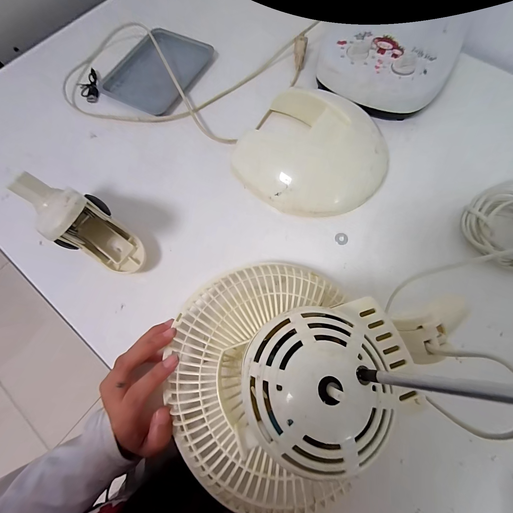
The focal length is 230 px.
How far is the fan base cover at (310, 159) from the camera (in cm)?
30.4
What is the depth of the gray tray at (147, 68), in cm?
38.8
